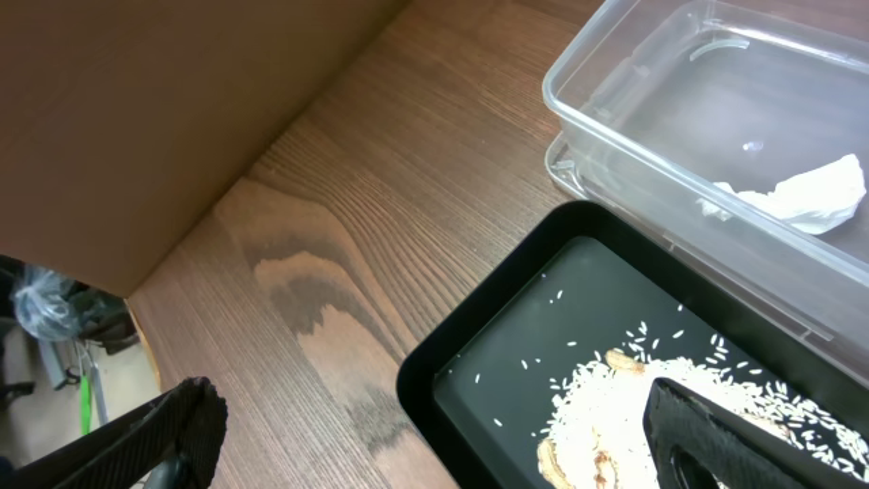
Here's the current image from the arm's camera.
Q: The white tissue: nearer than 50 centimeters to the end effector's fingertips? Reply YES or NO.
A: YES
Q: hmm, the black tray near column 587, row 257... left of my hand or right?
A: Looks like right.
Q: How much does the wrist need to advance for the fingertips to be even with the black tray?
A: It's 21 centimeters.
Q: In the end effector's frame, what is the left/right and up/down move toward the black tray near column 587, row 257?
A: It's 11 centimeters to the right and 8 centimeters down.
